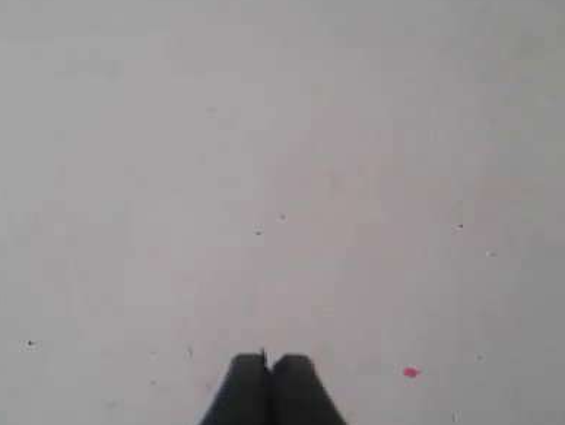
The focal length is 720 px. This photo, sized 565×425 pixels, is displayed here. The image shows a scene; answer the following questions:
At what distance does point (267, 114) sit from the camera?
340mm

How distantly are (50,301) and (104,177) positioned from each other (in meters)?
0.07

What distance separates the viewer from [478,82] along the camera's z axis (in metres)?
0.35

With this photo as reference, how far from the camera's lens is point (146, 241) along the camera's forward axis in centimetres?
28.7

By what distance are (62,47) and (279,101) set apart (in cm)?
13.1

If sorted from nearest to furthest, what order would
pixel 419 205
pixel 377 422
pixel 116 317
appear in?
pixel 377 422
pixel 116 317
pixel 419 205

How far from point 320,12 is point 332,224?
0.518ft

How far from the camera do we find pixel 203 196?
0.995ft

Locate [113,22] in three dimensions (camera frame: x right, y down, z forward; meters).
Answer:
(-0.095, -0.107, 0.404)

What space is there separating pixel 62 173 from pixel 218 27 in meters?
0.13

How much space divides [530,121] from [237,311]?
0.16m

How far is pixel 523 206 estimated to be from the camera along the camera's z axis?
290 mm

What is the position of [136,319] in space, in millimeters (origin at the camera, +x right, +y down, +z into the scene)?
(-53, 39, 259)

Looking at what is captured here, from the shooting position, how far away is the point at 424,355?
24.2 cm

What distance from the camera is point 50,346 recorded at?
9.92 inches

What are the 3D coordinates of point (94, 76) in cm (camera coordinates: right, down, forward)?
(-9.7, -7.0, 36.9)

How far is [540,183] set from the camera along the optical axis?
0.978ft

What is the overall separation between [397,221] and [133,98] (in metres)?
0.15

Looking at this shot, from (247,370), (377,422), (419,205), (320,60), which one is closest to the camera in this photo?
(247,370)

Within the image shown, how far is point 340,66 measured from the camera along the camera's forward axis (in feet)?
1.19

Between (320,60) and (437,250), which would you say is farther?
(320,60)

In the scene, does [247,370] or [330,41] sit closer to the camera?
[247,370]
